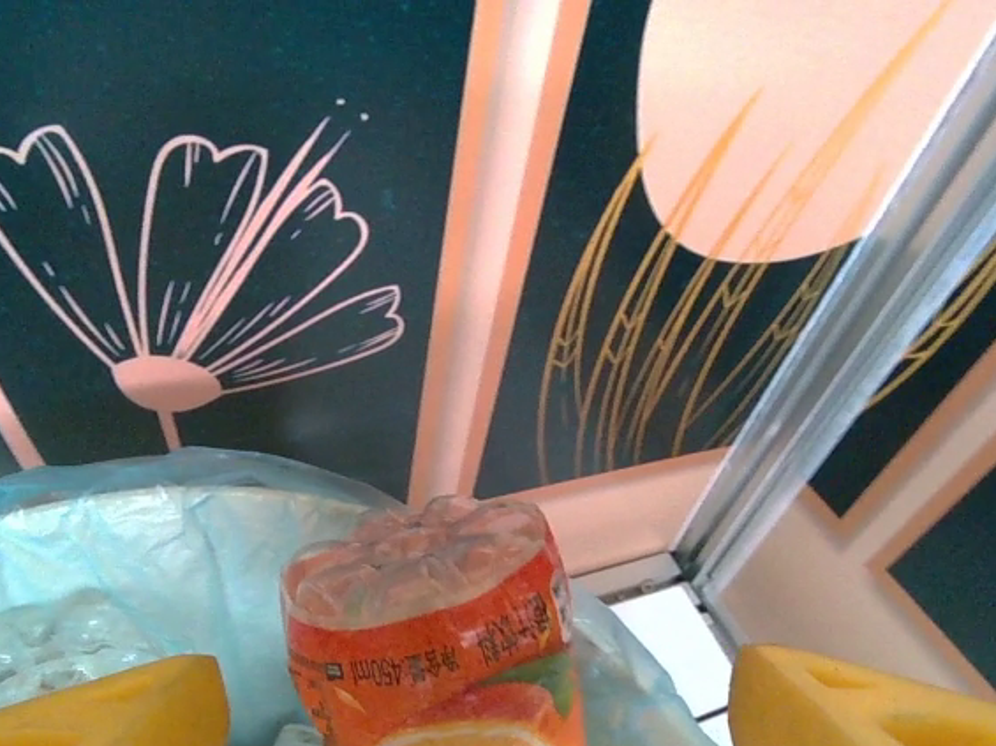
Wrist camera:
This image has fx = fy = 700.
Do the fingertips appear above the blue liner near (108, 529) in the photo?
no
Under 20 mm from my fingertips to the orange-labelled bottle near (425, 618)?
no
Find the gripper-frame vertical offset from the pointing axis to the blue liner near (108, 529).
down 37 mm
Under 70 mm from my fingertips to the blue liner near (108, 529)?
no
